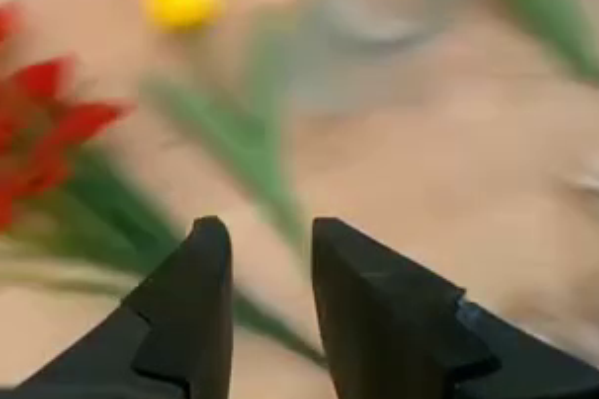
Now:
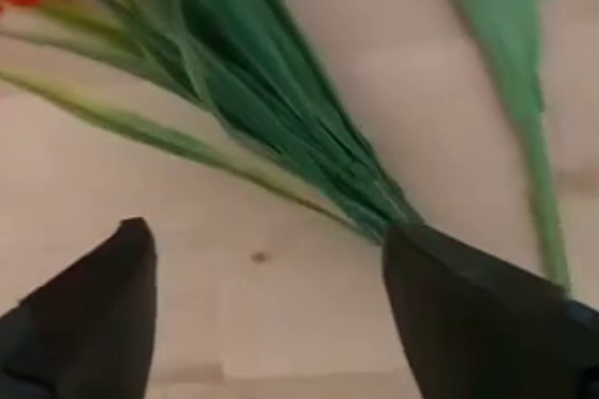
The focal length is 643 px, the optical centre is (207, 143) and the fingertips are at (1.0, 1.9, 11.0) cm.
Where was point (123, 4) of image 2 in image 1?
[56, 222]
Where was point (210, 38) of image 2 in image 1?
[122, 225]
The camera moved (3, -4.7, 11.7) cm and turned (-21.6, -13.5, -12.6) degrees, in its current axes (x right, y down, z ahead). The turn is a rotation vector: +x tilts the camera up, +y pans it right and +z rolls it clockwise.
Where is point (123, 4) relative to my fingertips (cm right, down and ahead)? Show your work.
Match in image 1: (56, 222)
Lens distortion: small
Without the rotation = (56, 222) rotated by (21.6, 13.5, 12.6) degrees = (222, -41)
Parallax in x = 222 − 123 = 99 px
Pixels from centre = 222 − 207 = 15 px
Depth = (focal length × move right − pixels from centre × move ahead) / parallax = (643 × 3 − 15 × 11.7) / 99 = (1929 − 175.5) / 99 = 1753.5 / 99 = 17.7 cm
Right of the camera = (x − centre x) × depth / focal length = (123 − 207) × 17.7 / 643 = -2.3 cm
Down from the camera = (y − centre y) × depth / focal length = (4 − 143) × 17.7 / 643 = -3.8 cm
Offset = (right, down, depth) − fingertips = (-2.3, -3.8, 17.7) − (1.0, 1.9, 11.0) = (-3.3, -5.7, 6.7) cm
Is that point where the fingertips would close? no
